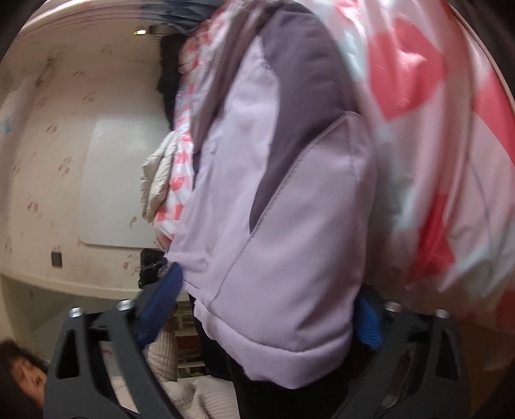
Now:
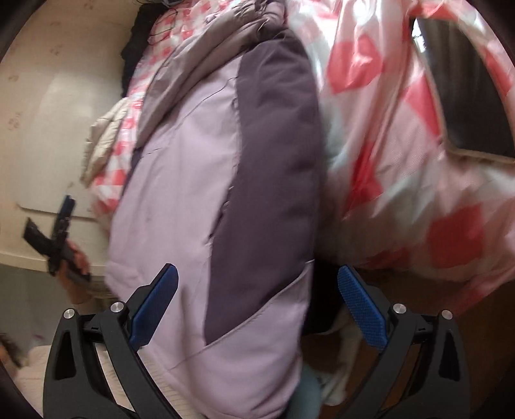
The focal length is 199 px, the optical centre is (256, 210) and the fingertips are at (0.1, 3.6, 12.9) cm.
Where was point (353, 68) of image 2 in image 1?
[403, 75]
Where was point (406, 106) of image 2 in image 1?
[484, 125]
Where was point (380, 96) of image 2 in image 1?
[449, 116]
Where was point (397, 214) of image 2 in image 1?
[470, 288]
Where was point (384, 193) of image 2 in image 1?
[457, 264]
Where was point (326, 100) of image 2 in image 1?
[379, 130]
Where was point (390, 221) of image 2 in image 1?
[459, 293]
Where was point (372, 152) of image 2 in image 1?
[445, 210]
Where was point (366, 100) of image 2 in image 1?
[432, 124]
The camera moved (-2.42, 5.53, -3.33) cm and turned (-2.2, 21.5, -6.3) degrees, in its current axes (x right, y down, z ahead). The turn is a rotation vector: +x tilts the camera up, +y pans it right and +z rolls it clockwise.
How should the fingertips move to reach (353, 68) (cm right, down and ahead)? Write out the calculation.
In image 1: (403, 75)
Lens distortion: too large to triangulate
Depth: about 13.7 cm
Right of the camera: about 9.3 cm
Down from the camera: about -13.6 cm
From the fingertips = (right, down, depth) - fingertips = (9.3, -13.6, 13.7) - (0.1, 3.6, 12.9) = (9.2, -17.2, 0.8) cm
Is that point where the fingertips would close? no
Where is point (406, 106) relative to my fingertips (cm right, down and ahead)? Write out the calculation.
In image 1: (484, 125)
Lens distortion: too large to triangulate
Depth: about 11.5 cm
Right of the camera: about 12.7 cm
Down from the camera: about -8.8 cm
From the fingertips = (right, down, depth) - fingertips = (12.7, -8.8, 11.5) - (0.1, 3.6, 12.9) = (12.6, -12.4, -1.4) cm
Is that point where the fingertips would close? no
